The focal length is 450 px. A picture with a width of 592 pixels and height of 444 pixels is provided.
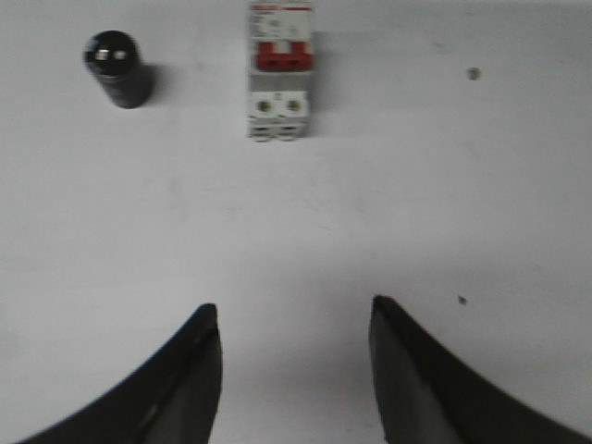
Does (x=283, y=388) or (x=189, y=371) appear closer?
(x=189, y=371)

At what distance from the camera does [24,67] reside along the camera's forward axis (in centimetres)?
30.0

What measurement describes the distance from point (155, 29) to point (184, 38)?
0.020 meters

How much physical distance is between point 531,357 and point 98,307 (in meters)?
0.281

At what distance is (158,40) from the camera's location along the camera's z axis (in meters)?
0.313

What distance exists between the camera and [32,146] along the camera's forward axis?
0.292m

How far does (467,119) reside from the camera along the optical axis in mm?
333

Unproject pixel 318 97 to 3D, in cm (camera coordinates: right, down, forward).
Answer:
(1.8, -8.0, 32.1)

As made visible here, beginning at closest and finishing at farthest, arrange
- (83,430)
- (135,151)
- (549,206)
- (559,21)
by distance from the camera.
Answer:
(83,430), (135,151), (549,206), (559,21)

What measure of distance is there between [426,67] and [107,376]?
0.976 feet

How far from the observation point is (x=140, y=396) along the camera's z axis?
7.4 centimetres

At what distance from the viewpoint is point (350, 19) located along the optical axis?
33.5 cm

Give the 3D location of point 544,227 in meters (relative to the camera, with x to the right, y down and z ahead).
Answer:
(0.177, 0.011, 0.324)

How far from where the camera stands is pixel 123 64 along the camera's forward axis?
256 mm

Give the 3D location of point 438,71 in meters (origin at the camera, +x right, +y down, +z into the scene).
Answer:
(0.107, -0.103, 0.337)

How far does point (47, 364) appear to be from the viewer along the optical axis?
27.0cm

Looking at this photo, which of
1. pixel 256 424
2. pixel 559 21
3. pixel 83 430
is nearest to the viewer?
pixel 83 430

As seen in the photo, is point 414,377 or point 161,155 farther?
point 161,155

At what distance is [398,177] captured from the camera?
318mm

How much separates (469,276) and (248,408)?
0.553 feet

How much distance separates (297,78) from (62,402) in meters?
0.232

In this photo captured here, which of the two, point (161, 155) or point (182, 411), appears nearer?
point (182, 411)

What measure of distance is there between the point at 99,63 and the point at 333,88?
15.3 centimetres
